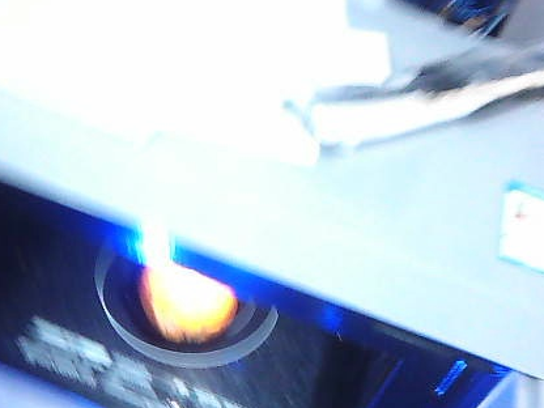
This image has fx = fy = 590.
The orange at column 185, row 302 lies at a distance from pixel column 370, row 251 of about 192 mm.
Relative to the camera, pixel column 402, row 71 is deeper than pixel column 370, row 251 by 110 mm.
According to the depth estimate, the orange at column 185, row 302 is 429 mm from the camera.
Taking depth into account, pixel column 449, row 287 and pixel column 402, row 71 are 167 mm apart.
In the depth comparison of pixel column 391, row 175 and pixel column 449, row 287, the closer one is pixel column 449, row 287.
